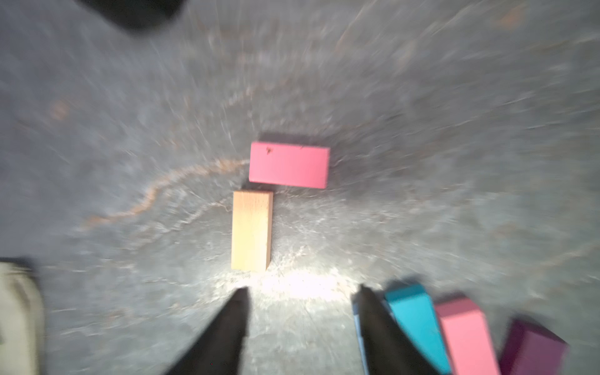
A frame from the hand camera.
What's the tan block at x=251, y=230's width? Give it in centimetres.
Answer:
Probably around 3.2 centimetres.
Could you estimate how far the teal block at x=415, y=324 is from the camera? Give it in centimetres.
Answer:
Maybe 16.1 centimetres.
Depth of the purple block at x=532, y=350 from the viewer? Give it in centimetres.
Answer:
About 15.4 centimetres.
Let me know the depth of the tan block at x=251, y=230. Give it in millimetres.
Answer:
168 millimetres, roughly.
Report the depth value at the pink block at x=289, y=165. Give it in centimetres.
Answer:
The depth is 16.1 centimetres.
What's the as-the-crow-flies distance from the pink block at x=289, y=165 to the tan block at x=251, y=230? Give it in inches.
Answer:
Best guess: 2.3 inches.
